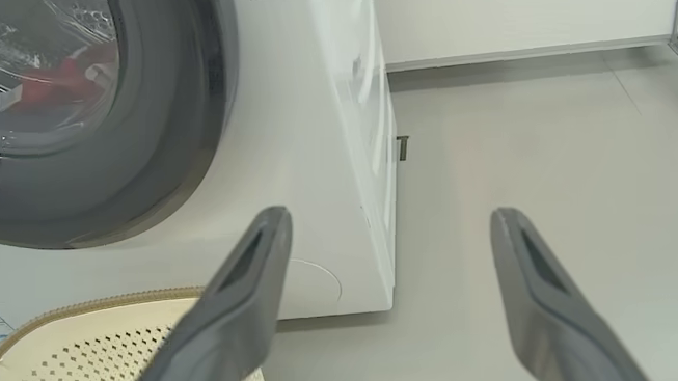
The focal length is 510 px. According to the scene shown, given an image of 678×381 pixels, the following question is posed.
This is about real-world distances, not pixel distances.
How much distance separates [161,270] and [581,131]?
70.2 centimetres

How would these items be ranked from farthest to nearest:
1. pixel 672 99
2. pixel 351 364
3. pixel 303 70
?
pixel 672 99 > pixel 351 364 > pixel 303 70

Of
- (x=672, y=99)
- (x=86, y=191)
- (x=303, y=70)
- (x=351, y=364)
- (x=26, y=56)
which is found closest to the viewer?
(x=303, y=70)

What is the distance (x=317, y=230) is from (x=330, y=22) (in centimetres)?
21.4

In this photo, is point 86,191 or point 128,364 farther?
point 128,364

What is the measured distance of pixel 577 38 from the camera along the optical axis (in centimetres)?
94.5

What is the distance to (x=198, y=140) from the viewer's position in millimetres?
413

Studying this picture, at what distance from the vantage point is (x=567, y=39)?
94.7 centimetres

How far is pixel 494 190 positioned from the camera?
0.787m

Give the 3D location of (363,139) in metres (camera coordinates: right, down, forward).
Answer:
(0.025, -0.053, 0.525)

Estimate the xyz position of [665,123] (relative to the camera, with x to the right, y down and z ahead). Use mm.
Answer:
(554, -115, 835)

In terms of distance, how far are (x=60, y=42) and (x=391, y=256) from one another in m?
0.434

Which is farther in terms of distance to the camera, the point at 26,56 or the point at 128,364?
the point at 128,364

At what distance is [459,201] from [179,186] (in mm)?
467

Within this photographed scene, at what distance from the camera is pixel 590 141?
0.835m

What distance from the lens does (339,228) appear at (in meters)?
0.526

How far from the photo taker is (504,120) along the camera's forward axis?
92.2cm

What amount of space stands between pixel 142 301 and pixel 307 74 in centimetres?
31.5

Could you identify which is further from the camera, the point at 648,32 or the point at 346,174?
the point at 648,32

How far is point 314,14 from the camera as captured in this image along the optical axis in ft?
1.263

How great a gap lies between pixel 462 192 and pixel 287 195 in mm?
383

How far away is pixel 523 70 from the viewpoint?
1051mm

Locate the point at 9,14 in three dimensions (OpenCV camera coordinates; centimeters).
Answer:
(-31.9, -17.1, 50.1)
